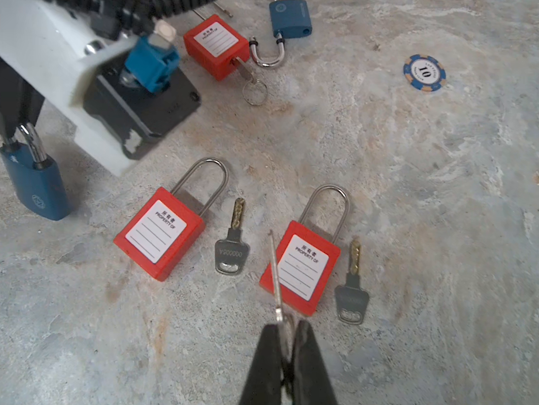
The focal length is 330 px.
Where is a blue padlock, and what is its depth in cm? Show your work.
Location: (32, 167)
Opposite edges: (23, 144), (53, 220)
Size in pixels = √((53 - 23)² + (220 - 144)²) = 82 px
True size ≈ 5.1 cm
Distance = focal length · true size / size in pixels = 330 · 5.1 / 82 = 20.5 cm
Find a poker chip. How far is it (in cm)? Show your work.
Location: (423, 70)
Opposite edges: (405, 61), (441, 82)
Size in pixels = √((441 - 405)² + (82 - 61)²) = 42 px
True size ≈ 3.8 cm
Distance = focal length · true size / size in pixels = 330 · 3.8 / 42 = 29.9 cm
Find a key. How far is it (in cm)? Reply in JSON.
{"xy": [351, 299], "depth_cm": 22.4}
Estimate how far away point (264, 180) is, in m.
0.259
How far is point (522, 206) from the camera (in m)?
0.266
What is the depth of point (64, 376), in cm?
19.8
